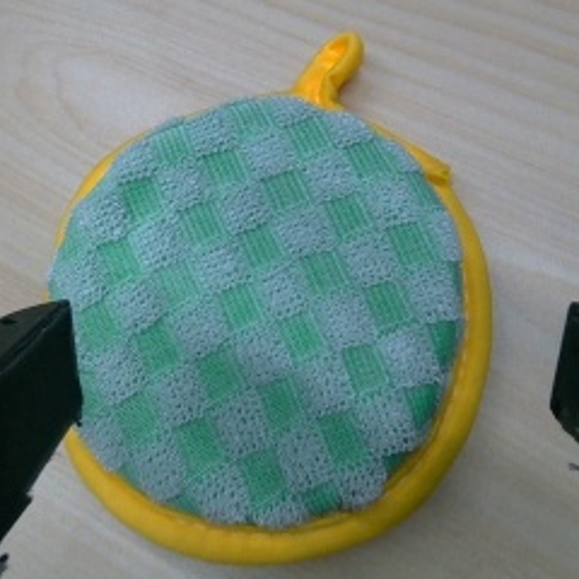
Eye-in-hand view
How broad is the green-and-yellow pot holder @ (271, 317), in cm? About 10.9 cm.
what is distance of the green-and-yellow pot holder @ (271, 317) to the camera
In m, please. About 0.123 m.
